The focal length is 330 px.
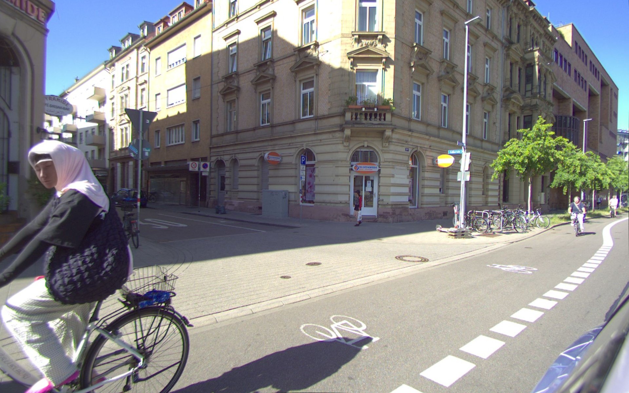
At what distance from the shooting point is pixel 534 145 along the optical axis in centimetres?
1856

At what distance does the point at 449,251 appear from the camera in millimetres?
8676

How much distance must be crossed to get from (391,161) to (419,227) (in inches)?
140

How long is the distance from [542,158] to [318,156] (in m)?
14.2

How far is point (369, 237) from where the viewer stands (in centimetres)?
1122

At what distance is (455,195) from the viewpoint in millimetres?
20234

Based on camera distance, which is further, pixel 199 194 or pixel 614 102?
pixel 614 102

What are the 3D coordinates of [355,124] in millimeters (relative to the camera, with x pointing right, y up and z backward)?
(2098, 3057, -15224)

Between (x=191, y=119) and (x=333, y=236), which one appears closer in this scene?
(x=333, y=236)

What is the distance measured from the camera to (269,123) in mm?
19575

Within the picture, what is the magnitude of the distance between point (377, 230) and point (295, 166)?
687 cm

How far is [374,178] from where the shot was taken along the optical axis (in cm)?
1646

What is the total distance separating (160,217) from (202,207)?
6914 mm

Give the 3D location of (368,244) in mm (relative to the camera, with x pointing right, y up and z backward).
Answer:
(1745, -1498, -9778)

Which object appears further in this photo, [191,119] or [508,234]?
[191,119]

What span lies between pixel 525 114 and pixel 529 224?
1534 cm

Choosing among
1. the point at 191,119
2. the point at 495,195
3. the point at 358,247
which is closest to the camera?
the point at 358,247

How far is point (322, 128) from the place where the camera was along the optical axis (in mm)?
16753

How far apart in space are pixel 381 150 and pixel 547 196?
25855mm

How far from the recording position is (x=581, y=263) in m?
7.40

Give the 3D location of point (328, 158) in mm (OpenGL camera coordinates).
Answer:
(908, 1704, -16665)

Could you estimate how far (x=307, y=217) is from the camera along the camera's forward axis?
1741cm

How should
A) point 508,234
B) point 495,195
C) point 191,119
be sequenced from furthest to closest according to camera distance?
point 191,119, point 495,195, point 508,234
